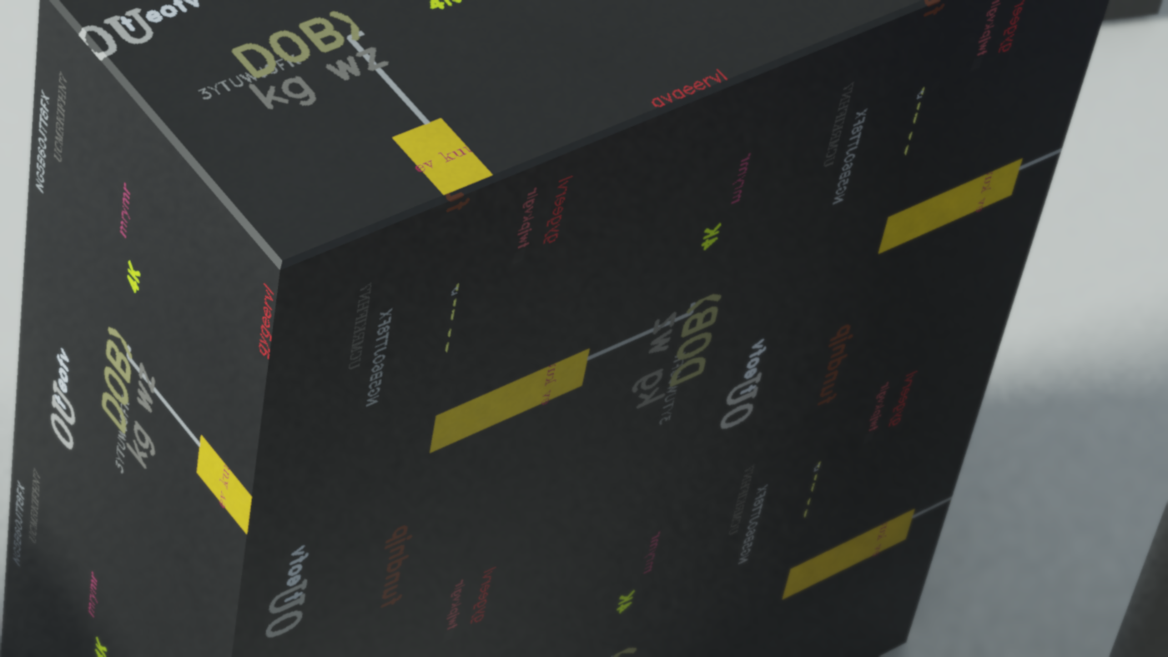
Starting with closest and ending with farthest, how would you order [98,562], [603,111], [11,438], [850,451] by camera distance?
[603,111]
[98,562]
[850,451]
[11,438]

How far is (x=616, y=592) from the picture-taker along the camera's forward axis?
0.691m

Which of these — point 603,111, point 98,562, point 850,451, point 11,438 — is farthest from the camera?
point 11,438

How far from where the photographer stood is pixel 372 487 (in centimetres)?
62.0

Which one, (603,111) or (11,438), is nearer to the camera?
(603,111)

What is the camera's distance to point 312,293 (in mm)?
575

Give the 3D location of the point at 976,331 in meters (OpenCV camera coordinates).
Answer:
(0.068, 0.001, 0.707)

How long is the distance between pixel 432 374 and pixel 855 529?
0.144 m

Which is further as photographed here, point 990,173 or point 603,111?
point 990,173

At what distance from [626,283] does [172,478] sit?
0.249 ft

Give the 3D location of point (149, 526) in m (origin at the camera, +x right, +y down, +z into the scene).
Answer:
(-0.068, 0.031, 0.636)

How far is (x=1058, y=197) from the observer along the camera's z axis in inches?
34.20

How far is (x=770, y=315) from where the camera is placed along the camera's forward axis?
659 millimetres

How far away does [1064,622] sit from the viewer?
30.97 inches

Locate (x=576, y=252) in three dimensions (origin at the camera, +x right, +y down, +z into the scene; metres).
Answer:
(-0.001, -0.011, 0.610)

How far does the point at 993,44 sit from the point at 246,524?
5.60 inches

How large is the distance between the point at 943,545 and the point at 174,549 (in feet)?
0.697

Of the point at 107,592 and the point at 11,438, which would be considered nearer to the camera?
the point at 107,592

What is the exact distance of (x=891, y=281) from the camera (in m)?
0.676

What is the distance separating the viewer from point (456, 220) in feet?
1.917

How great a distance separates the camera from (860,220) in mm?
656

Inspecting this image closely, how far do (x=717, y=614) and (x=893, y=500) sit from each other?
0.040m

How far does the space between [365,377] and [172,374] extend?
31mm
